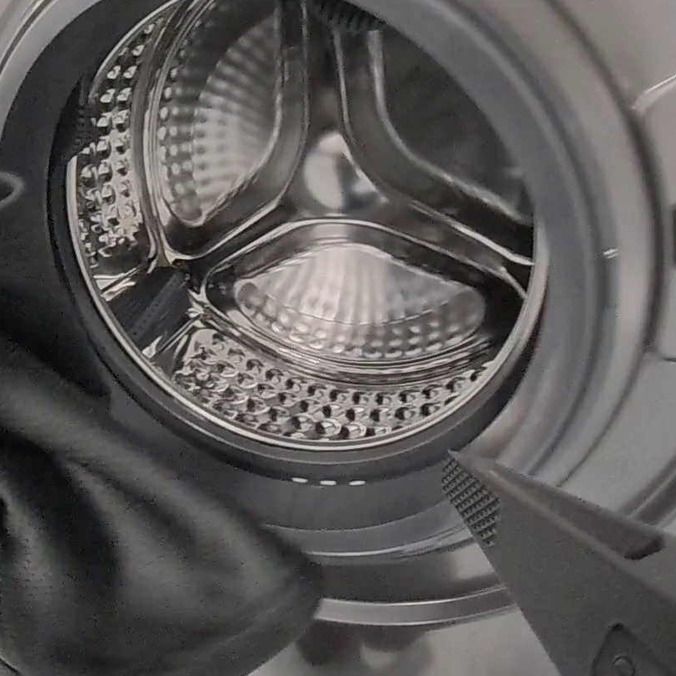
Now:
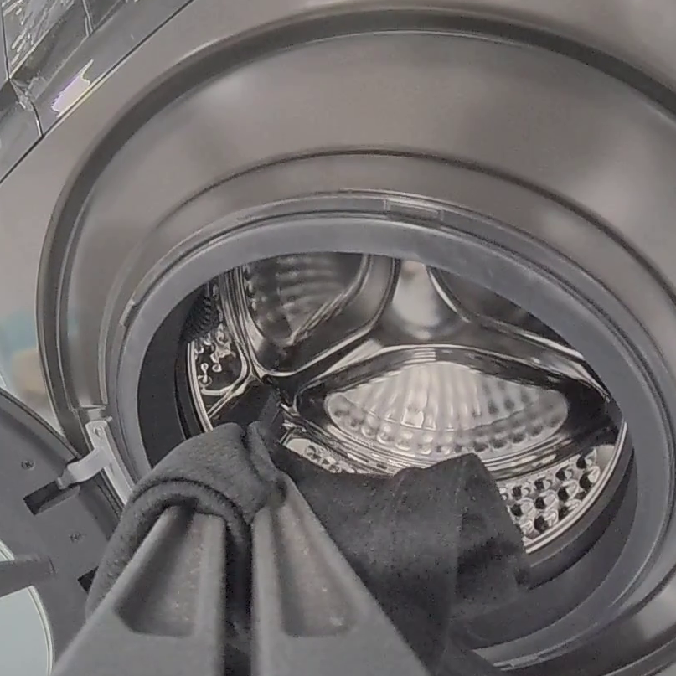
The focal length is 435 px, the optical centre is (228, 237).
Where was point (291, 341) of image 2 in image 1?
[202, 221]
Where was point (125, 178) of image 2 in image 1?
out of view
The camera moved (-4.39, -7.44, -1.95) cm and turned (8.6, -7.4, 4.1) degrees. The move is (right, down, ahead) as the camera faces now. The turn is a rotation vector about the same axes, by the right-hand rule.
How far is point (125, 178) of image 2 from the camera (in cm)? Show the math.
Match in image 1: out of view, so can't triangulate
Depth by eye ≈ 22.7 cm
